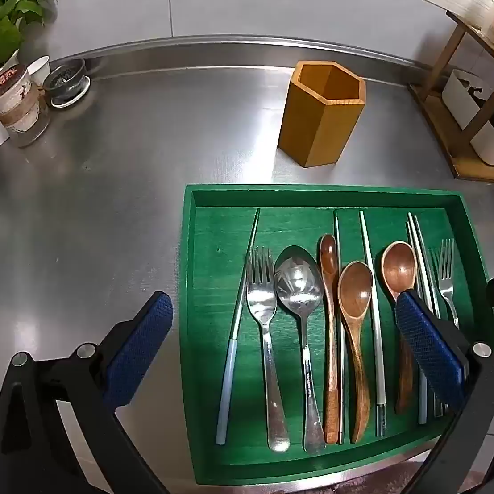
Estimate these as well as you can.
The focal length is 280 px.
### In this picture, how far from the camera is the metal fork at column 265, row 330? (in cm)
It's about 21.9 cm away.

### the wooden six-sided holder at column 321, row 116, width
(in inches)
About 3.0 in across.

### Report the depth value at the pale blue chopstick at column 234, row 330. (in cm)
It's 21.6 cm away.

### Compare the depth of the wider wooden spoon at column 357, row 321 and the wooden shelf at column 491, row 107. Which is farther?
The wooden shelf, I'd say.

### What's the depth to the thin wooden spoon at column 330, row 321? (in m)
0.228 m or so.

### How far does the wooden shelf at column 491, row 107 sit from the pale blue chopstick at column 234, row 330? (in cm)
Best guess: 41.4 cm.

